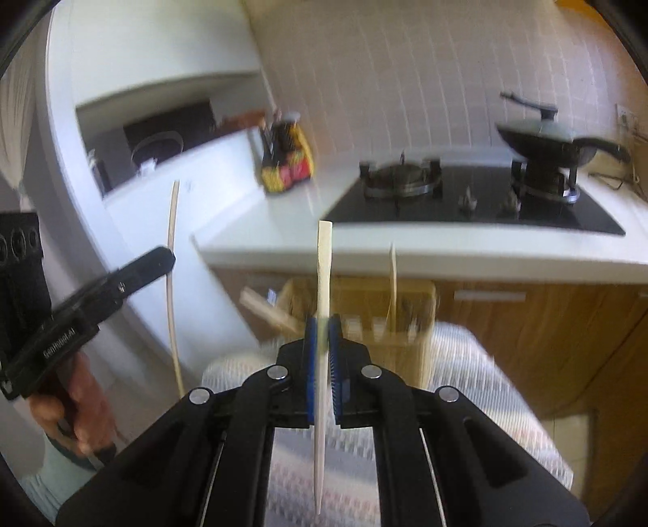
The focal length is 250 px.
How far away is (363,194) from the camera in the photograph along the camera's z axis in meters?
0.618

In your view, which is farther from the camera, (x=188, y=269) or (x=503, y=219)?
(x=188, y=269)

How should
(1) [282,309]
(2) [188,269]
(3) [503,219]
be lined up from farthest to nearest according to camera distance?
(2) [188,269], (3) [503,219], (1) [282,309]

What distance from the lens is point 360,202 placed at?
58.2cm

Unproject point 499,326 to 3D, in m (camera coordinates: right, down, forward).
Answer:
(0.357, 0.126, 0.405)

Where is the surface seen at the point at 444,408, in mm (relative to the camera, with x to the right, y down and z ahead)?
(37, 44, 60)

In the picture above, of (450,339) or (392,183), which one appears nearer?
(450,339)

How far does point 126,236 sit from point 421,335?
0.599 metres

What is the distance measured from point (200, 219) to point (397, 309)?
0.589 metres

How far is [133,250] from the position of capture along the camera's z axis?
1.499 ft

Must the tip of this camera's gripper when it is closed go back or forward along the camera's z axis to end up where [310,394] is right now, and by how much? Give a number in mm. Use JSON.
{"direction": "back", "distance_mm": 53}

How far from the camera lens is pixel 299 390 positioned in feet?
0.254

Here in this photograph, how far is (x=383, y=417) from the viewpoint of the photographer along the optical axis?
61mm

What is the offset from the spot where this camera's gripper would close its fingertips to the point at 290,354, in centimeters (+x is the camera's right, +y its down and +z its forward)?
(-1.4, -0.1, -3.6)

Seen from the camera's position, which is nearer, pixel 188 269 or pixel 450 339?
pixel 450 339

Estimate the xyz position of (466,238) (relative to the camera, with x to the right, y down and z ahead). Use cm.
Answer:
(23.7, -4.3, 36.4)

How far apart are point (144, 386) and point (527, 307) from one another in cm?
125.8

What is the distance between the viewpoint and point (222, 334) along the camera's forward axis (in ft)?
2.358

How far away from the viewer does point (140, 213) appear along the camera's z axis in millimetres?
468

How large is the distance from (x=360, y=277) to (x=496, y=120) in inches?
29.36

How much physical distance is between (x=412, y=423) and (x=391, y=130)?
36.52 inches

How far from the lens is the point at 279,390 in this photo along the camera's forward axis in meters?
0.076

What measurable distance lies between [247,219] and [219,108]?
0.706 meters

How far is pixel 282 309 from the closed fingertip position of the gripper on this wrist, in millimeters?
188

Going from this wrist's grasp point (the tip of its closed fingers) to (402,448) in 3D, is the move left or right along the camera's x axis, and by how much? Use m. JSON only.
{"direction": "right", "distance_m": 0.019}

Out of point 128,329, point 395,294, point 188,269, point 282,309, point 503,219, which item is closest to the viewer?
point 395,294

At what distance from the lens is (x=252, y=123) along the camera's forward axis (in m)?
0.799
